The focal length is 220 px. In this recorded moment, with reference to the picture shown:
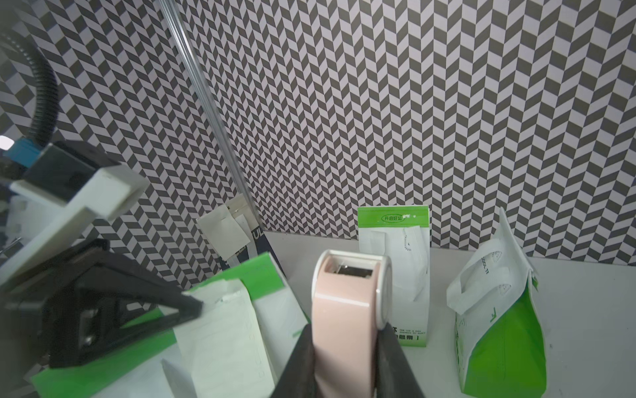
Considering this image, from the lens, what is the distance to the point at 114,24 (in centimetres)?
53.2

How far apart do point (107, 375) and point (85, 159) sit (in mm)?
160

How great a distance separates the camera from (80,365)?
0.541ft

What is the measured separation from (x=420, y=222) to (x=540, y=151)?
12.89 inches

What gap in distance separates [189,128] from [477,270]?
821mm

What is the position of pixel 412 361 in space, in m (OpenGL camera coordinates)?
(0.150, -0.270, -0.419)

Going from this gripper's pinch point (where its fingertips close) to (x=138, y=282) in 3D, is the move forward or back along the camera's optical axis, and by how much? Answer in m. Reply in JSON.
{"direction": "forward", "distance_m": 0.088}

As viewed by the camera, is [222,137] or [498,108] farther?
[222,137]

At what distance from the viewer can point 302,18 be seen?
1.697 feet

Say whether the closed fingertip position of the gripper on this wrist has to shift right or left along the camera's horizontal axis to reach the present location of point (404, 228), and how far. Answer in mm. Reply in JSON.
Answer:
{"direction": "right", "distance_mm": 110}

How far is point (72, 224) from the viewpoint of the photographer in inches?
5.92

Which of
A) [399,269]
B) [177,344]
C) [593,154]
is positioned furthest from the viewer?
[593,154]

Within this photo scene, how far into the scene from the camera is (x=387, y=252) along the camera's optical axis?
0.358 meters

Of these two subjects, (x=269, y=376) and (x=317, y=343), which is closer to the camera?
(x=317, y=343)

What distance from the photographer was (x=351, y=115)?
57.6 centimetres

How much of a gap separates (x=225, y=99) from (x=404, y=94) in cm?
55.7

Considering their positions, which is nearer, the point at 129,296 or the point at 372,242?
the point at 129,296

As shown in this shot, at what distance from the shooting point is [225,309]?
7.84 inches

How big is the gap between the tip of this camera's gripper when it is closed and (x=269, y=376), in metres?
0.131

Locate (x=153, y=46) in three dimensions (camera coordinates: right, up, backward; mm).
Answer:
(-486, 405, -600)

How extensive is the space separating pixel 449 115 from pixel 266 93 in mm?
492

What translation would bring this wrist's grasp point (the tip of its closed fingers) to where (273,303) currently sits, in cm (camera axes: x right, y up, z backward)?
(-6.1, -3.5, -11.7)

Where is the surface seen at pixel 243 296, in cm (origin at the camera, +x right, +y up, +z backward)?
(-8.3, -7.7, -20.6)

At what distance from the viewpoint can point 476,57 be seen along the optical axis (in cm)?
42.9

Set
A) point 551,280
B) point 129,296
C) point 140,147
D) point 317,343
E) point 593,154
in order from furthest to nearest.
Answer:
1. point 140,147
2. point 551,280
3. point 593,154
4. point 129,296
5. point 317,343

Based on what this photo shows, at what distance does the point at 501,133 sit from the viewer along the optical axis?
467 millimetres

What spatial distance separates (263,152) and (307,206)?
22.9 cm
